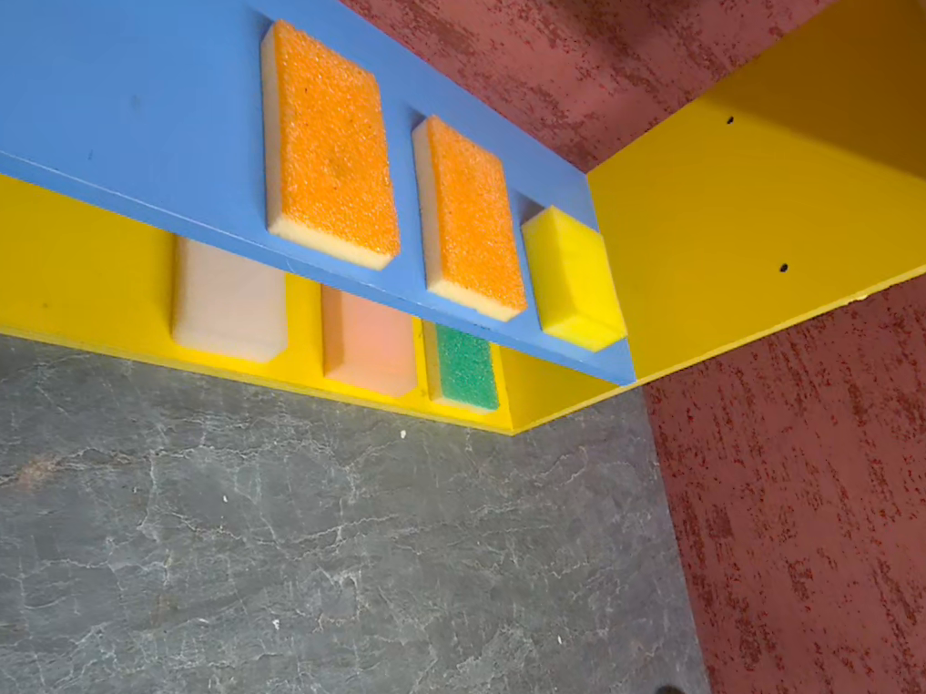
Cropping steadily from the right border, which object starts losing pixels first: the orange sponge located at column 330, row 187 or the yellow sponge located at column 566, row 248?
the yellow sponge
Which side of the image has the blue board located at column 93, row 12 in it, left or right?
left
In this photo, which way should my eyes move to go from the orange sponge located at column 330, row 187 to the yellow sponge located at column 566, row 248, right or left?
right
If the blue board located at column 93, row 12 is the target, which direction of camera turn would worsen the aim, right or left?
right
